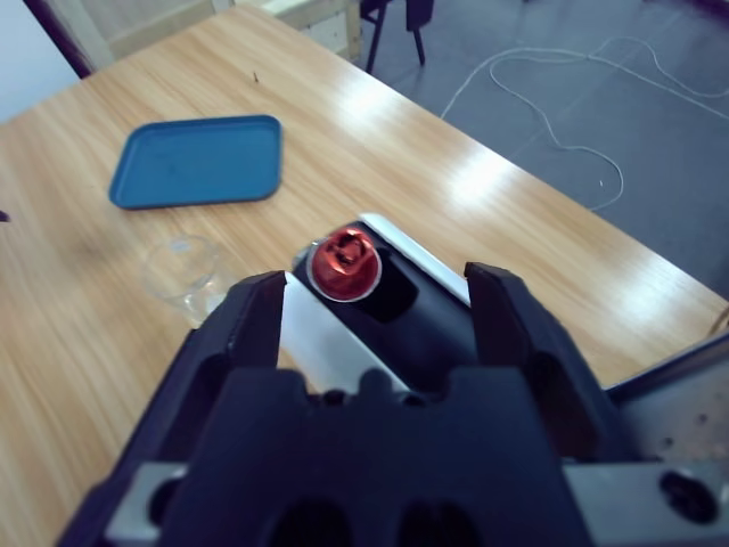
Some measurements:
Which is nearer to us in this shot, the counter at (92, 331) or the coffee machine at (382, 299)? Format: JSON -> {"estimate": "coffee machine"}
